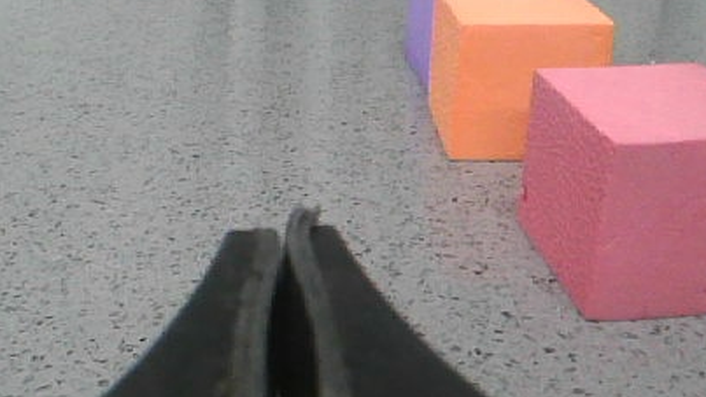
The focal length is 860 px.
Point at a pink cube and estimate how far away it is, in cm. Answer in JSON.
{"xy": [664, 175], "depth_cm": 23.8}
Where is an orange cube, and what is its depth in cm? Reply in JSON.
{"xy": [496, 32], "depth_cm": 33.6}
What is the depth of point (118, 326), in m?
0.258
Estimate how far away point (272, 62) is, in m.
0.469
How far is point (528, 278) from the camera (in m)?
0.276
